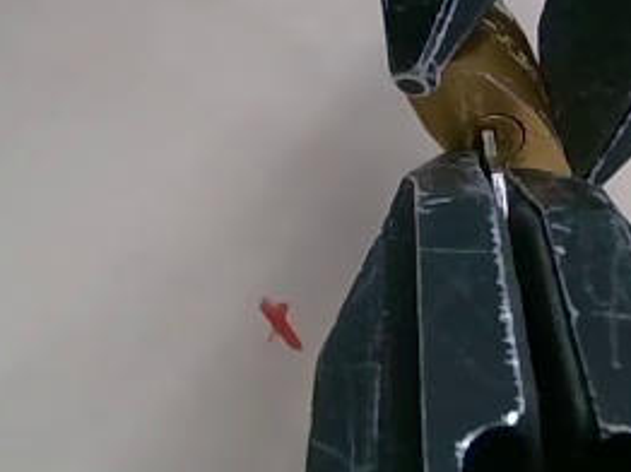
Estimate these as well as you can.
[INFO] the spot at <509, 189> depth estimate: 3.5in.
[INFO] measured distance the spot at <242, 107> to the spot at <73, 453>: 4.1in.
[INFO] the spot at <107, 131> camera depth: 10.1in.
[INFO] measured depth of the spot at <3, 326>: 9.0in.
